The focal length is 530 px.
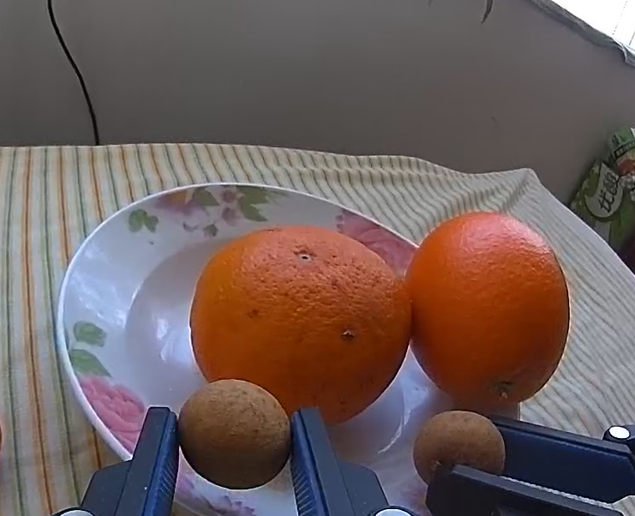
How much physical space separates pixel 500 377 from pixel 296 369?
6.8 cm

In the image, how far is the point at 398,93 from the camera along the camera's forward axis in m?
0.568

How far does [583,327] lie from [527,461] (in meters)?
0.215

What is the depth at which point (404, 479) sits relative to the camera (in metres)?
0.163

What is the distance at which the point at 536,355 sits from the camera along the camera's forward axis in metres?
0.162

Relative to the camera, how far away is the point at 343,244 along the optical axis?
0.576 feet

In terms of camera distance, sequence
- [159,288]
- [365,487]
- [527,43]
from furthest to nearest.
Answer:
[527,43] > [159,288] > [365,487]

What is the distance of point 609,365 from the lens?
296 millimetres

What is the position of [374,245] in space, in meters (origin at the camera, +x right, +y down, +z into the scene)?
(0.028, -0.006, 0.255)

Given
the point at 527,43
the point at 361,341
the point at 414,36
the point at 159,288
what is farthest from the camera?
the point at 527,43

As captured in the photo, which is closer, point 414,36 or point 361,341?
point 361,341

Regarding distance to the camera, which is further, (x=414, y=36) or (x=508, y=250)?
(x=414, y=36)

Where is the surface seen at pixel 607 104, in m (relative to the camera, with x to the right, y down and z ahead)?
(0.470, -0.245, 0.724)

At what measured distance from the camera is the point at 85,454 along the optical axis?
149 mm

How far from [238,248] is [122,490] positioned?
3.88 inches

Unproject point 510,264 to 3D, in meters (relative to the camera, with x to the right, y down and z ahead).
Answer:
(0.065, 0.002, 0.168)

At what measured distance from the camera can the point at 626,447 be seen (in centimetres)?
13.0

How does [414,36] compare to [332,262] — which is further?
[414,36]

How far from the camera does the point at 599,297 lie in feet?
1.180

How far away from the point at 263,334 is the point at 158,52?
369 mm

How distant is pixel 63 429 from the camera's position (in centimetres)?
15.4

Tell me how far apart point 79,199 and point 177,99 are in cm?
24.7

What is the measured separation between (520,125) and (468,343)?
60.8 cm
